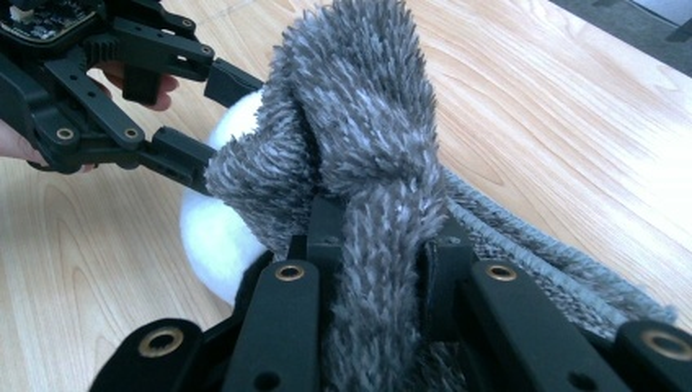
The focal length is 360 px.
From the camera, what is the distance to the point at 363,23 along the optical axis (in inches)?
3.41

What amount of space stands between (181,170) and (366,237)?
4.42 inches

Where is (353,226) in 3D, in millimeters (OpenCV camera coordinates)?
(2, 7, 79)

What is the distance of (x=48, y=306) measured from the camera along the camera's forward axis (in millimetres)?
247

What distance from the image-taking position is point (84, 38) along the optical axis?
16.3 cm

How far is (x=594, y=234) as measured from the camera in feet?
0.765

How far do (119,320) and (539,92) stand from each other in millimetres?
359

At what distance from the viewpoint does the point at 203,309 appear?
235mm

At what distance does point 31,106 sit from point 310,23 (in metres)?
0.114

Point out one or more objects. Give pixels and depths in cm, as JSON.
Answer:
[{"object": "grey scarf", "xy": [359, 138], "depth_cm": 8.4}]

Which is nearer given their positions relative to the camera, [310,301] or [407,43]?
[310,301]

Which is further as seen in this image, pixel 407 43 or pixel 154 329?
pixel 407 43

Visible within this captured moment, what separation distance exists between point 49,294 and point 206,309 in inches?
4.70

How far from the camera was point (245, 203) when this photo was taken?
0.332 feet

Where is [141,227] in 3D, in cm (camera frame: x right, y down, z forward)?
(-15.5, 2.5, 26.9)

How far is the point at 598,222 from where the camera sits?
0.236 metres

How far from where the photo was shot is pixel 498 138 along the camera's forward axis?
0.901 feet

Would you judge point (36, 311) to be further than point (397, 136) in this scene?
Yes
